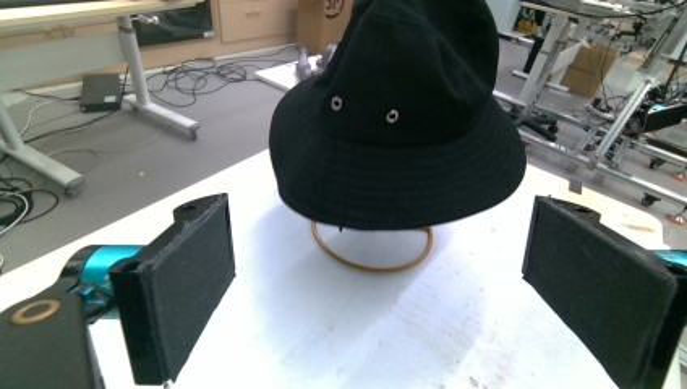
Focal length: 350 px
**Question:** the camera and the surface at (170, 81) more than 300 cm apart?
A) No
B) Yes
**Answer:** A

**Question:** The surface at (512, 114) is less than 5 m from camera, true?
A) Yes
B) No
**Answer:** A

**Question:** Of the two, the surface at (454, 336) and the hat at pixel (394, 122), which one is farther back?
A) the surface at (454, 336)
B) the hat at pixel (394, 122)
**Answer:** A

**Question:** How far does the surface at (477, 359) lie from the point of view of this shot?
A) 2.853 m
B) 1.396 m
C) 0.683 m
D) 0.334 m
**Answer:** D

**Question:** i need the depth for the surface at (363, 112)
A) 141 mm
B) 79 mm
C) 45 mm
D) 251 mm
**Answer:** D

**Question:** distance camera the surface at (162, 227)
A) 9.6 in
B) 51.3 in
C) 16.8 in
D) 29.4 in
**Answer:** C

